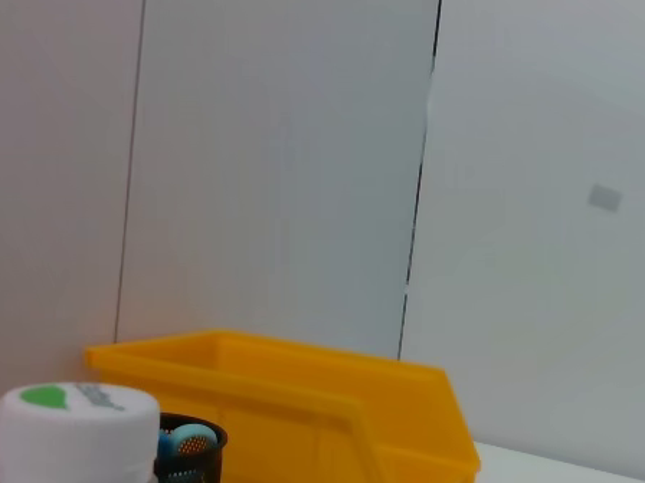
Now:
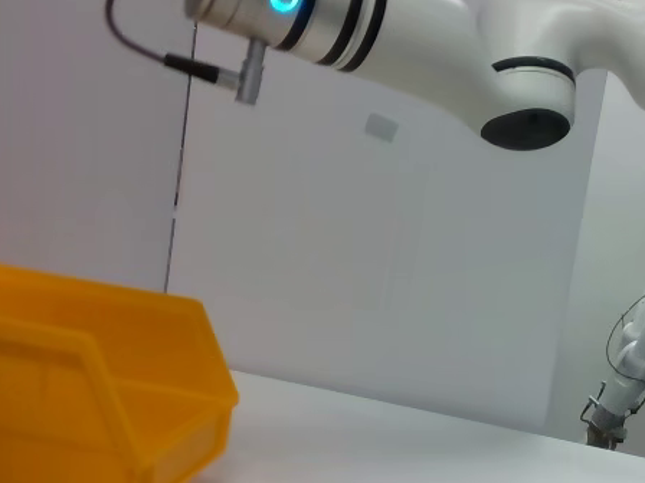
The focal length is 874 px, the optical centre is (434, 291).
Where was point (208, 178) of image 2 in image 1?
[437, 255]
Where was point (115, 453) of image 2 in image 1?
out of view
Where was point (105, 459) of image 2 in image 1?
out of view
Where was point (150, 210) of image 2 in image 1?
[386, 286]
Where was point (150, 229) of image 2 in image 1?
[386, 303]
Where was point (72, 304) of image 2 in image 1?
[330, 373]
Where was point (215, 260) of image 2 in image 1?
[444, 332]
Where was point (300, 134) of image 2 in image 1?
[524, 208]
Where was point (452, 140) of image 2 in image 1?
out of view
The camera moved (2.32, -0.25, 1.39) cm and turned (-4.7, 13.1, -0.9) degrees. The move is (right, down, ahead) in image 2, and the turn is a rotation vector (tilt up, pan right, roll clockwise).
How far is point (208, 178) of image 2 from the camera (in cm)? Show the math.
Match in image 1: (437, 255)
Lens distortion: small
Corrected for the turn = (437, 255) rotated by (4.7, -13.1, 0.9) degrees = (234, 179)
Shift in x = 234 − 208 = 26 px
Pixels from centre = 234 − 434 = -200 px
Depth = (focal length × move right − pixels from centre × move ahead) ÷ shift = (874 × 2.32 − (-200) × 1.39) ÷ 26 = (2027.68 − (-278)) ÷ 26 = 2305.68 ÷ 26 = 88.7 cm
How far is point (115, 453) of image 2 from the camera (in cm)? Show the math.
Match in image 1: out of view, so can't triangulate
Estimated depth ≈ 45.1 cm
